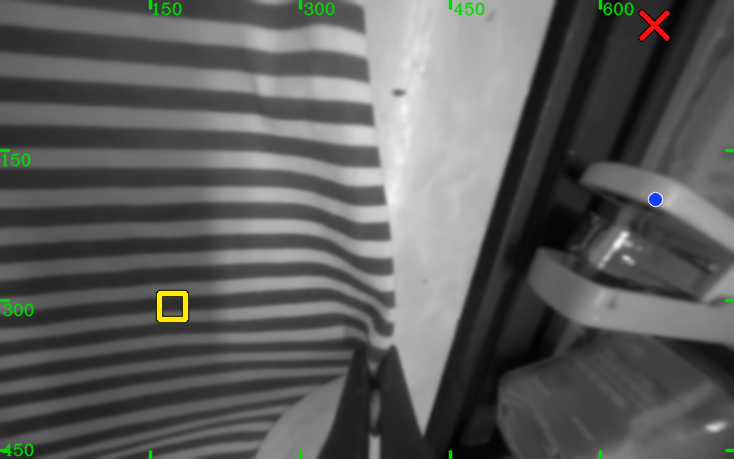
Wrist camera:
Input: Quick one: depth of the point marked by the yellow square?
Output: 8.2 cm
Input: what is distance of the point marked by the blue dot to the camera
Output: 7.6 cm
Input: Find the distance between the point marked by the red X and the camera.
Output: 8.9 cm
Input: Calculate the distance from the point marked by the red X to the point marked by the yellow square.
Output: 18.6 cm
